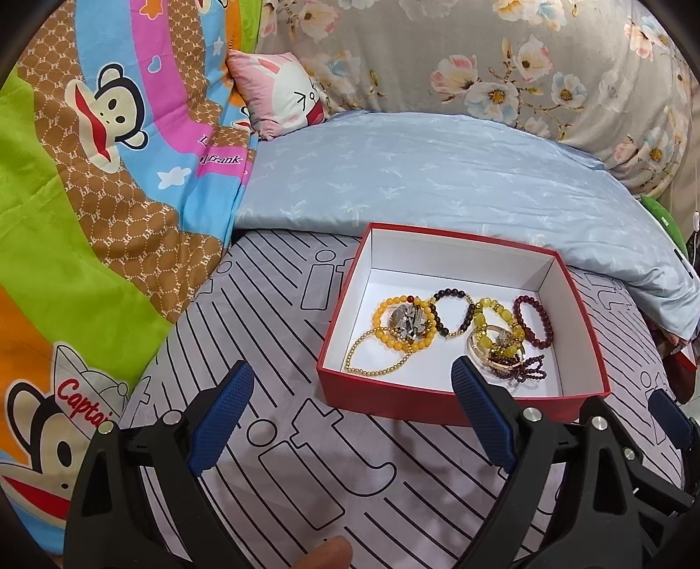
**What's the camera's distance to the point at 403,326?**
24.8 cm

**How far from the camera would you say the point at 168,328 is?**
30.0 cm

**What is the true 3D distance from the point at 168,328 to the point at 403,326?**
30.1 cm

